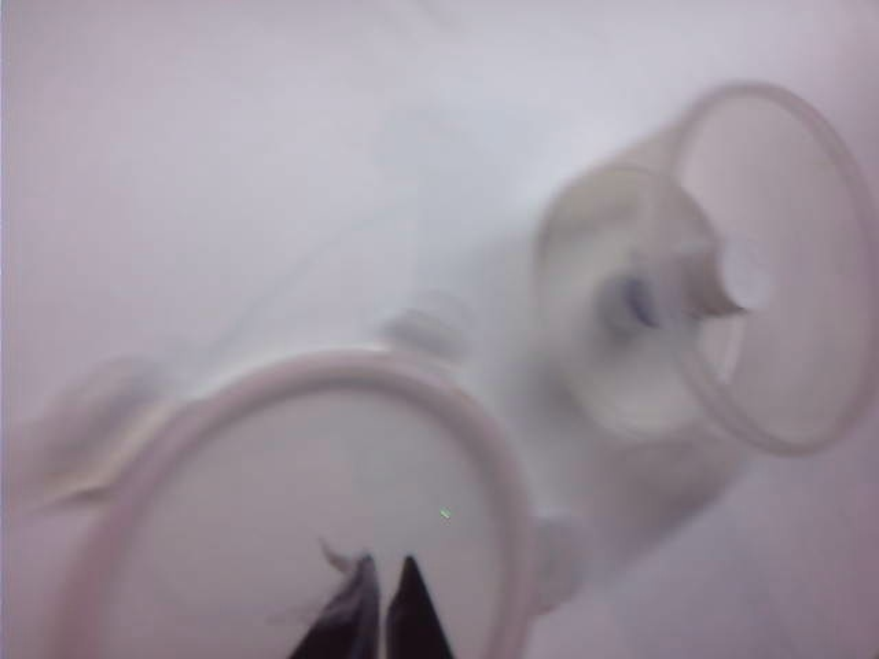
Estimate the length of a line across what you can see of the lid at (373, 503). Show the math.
Actual span ≈ 14.9 cm
Edge pixels: (111, 506), (526, 502)
Apparent span = √((526 - 111)² + (506 - 502)²) = 415 px
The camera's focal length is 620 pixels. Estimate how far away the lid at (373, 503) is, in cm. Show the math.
Distance from the camera = focal length × actual span / apparent span = 620 × 14.9 / 415 = 22.3 cm
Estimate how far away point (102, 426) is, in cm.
17.8
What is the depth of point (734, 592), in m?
0.319
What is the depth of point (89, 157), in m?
0.187
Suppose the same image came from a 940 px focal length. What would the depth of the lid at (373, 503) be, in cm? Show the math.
Distance from the camera = focal length × actual span / apparent span = 940 × 14.9 / 415 = 33.7 cm
